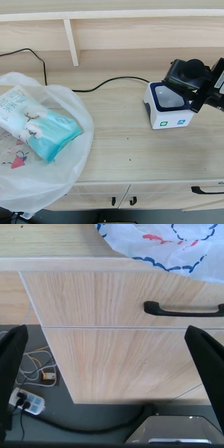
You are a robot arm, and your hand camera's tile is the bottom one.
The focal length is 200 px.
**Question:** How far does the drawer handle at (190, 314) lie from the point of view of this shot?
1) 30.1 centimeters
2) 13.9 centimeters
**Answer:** 1

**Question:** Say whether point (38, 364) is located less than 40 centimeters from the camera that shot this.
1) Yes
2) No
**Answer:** 2

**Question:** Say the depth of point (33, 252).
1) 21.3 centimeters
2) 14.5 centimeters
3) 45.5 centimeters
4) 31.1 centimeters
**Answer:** 1

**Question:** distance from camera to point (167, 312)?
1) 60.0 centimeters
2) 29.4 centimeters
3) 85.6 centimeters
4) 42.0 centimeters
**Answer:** 2

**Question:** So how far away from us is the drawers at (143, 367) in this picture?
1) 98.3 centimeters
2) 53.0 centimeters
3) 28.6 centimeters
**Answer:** 2

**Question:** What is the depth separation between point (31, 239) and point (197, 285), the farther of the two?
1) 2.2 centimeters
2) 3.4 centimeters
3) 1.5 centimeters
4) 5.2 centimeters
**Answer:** 4

